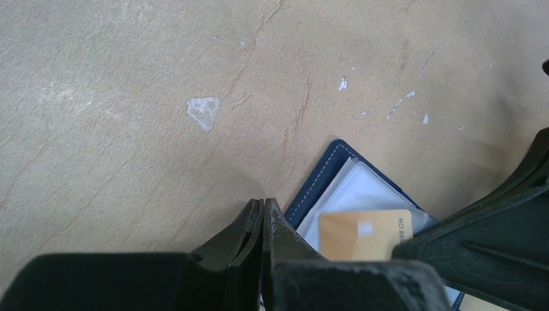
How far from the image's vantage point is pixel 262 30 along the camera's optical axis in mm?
151

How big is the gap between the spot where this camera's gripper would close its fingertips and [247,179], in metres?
0.016

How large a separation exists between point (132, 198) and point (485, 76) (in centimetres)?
25.9

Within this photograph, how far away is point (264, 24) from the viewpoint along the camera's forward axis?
0.495ft

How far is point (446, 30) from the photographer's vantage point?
19.9 centimetres

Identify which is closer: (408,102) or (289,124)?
(289,124)

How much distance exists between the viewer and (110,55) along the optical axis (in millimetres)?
126

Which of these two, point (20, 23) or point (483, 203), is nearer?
point (20, 23)

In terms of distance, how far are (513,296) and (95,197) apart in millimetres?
206

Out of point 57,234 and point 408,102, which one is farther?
point 408,102

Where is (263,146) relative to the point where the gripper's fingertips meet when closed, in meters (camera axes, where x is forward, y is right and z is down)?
(0.005, 0.000, -0.032)

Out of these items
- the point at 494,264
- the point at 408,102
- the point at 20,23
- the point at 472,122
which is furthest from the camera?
the point at 472,122

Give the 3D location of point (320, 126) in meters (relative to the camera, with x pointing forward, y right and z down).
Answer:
(0.165, 0.025, -0.019)

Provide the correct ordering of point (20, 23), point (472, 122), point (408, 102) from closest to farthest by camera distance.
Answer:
1. point (20, 23)
2. point (408, 102)
3. point (472, 122)

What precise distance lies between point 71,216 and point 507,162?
30.3 centimetres

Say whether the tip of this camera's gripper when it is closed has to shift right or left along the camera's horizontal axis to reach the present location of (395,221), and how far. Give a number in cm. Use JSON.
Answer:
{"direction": "right", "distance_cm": 7.6}

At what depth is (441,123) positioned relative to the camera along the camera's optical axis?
200 mm

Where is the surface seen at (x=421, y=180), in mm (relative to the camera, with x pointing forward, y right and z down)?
(195, 100, 16)

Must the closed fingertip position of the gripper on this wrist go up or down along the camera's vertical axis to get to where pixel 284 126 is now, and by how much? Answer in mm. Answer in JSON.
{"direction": "up", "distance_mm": 43}

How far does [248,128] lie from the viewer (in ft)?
0.492

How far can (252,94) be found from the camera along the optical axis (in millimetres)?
150

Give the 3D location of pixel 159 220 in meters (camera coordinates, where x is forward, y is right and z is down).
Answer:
(0.136, -0.058, 0.031)

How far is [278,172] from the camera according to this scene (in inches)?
6.17

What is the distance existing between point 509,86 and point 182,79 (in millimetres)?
253

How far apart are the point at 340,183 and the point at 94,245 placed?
0.128 m

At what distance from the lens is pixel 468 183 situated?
21.2 cm

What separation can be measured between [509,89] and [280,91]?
8.00 inches
